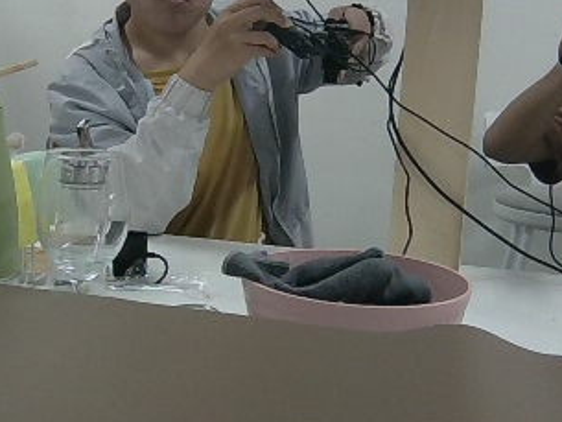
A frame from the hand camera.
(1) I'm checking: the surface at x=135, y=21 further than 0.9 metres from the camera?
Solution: yep
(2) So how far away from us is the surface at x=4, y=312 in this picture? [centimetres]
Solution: 55.9 centimetres
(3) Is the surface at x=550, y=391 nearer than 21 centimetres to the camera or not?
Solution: nope
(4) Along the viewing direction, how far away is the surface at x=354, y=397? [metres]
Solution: 0.464 metres
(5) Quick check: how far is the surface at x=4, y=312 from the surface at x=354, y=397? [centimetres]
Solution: 24.4 centimetres
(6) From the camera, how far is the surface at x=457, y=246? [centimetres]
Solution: 114.8 centimetres
